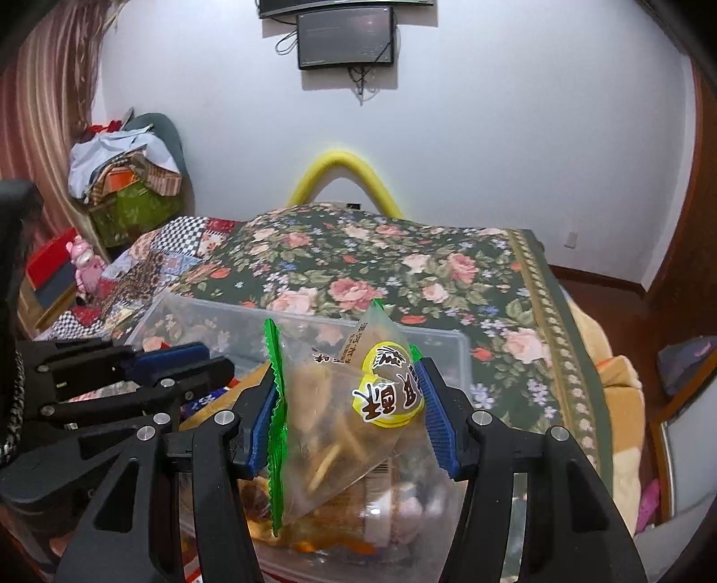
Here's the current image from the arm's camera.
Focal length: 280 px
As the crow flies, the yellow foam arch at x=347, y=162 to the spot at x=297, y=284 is 39.8 inches.
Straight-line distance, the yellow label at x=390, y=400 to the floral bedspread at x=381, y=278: 11.7 inches.
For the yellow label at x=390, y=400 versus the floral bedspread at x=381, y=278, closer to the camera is the yellow label.
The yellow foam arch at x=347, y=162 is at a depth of 45.1 inches.
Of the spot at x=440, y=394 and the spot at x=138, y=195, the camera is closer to the spot at x=440, y=394.
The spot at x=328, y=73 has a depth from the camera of 35.2 inches.
